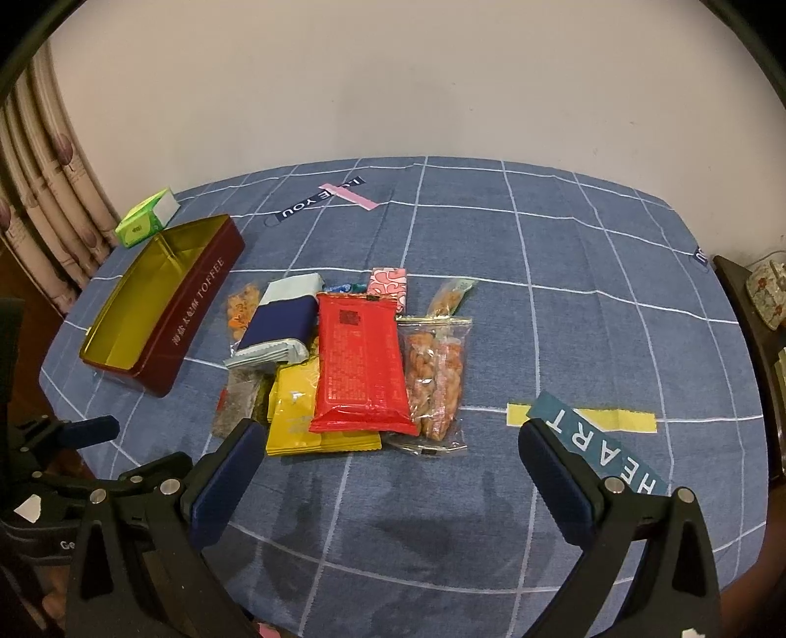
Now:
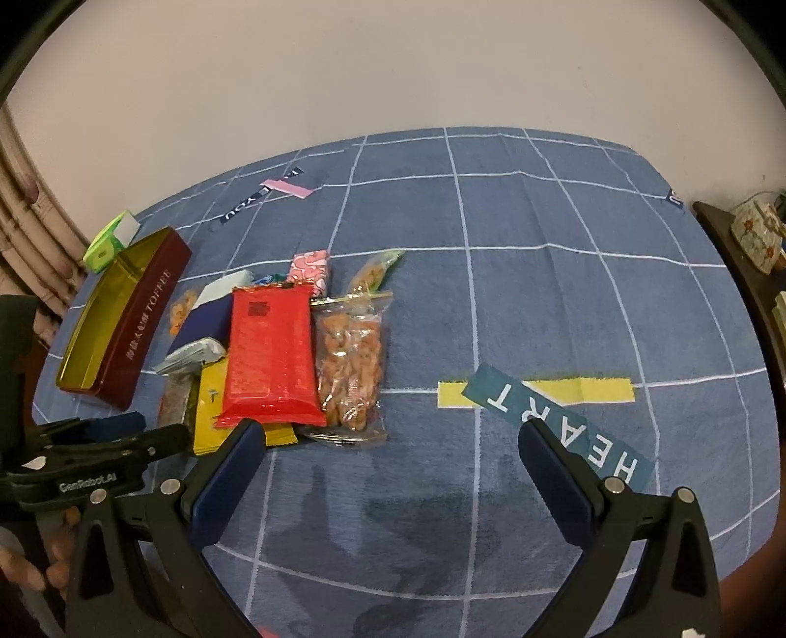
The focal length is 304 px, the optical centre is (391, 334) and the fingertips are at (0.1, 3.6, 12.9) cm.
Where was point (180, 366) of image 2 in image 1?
[255, 363]
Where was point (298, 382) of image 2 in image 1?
[394, 393]
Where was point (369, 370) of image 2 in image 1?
[453, 388]
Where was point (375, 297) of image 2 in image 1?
[456, 322]
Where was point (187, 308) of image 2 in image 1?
[251, 303]
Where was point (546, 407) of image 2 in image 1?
[590, 432]
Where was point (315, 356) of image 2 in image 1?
[403, 369]
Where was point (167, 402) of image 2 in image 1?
[229, 397]
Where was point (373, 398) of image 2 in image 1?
[454, 413]
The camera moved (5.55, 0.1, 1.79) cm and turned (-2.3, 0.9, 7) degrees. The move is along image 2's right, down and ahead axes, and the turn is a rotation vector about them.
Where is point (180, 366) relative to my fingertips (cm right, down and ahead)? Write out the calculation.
In image 1: (255, 363)
Lens distortion: too large to triangulate
Depth by eye ≈ 17.9 cm
Right of the camera ≈ -15.2 cm
Down from the camera ≈ 2.3 cm
From the fingertips = (right, down, depth) − fingertips = (-15.2, 2.3, 17.9) − (0.1, 3.6, 12.9) = (-15.3, -1.3, 5.0) cm
Between the fingers? no
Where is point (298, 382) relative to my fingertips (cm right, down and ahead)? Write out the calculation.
In image 1: (394, 393)
Lens distortion: small
With the camera's turn undone = (394, 393) rotated by (2.3, -0.9, -7) degrees = (396, 380)
Shift in x = 396 − 298 = 98 px
Pixels from centre = 396 − 391 = 5 px
Depth = (focal length × move right − pixels from centre × move ahead) / shift = (304 × 5.55 − 5 × 1.79) / 98 = (1687.2 − 8.95) / 98 = 1678.25 / 98 = 17.1 cm
Right of the camera ≈ -5.4 cm
Down from the camera ≈ 2.8 cm
From the fingertips = (right, down, depth) − fingertips = (-5.4, 2.8, 17.1) − (0.1, 3.6, 12.9) = (-5.5, -0.8, 4.2) cm
Between the fingers? no
